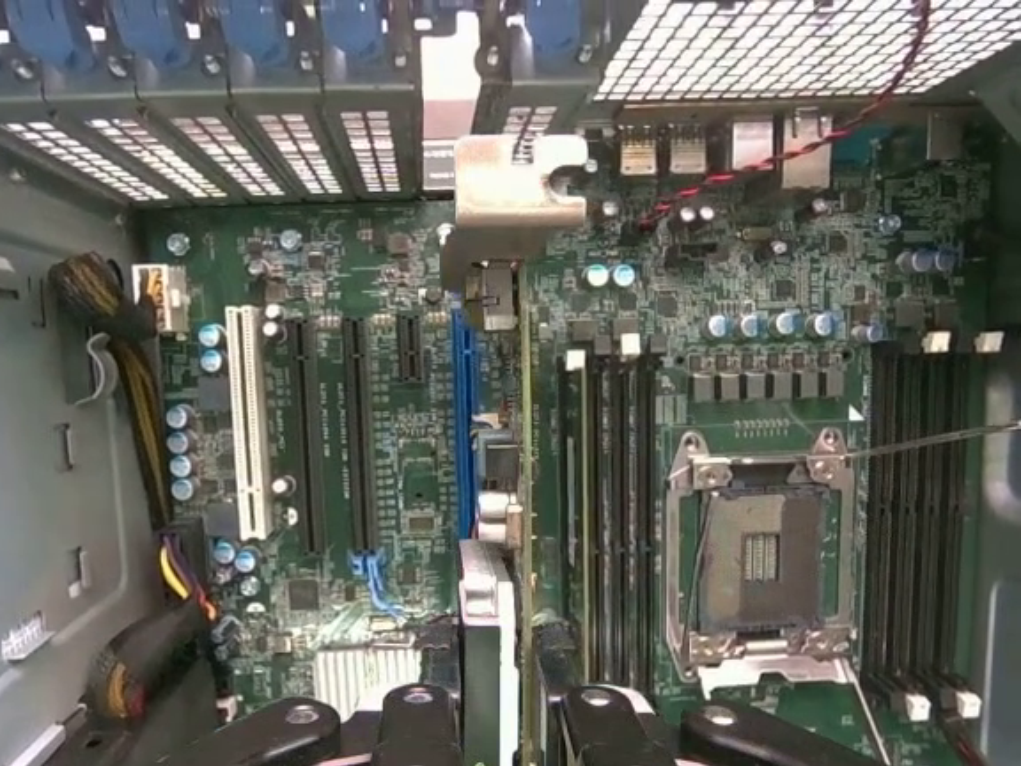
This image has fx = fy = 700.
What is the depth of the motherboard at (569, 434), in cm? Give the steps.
Actual span: about 31.6 cm
Edges: (167, 404), (973, 466)
Apparent span = sqrt((973 - 167)^2 + (466 - 404)^2) = 808 px
Depth = focal length * actual span / apparent span = 700 * 31.6 / 808 = 27.4 cm
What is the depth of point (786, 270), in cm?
26.5
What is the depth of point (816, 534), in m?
0.274
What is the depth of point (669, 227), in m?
0.260
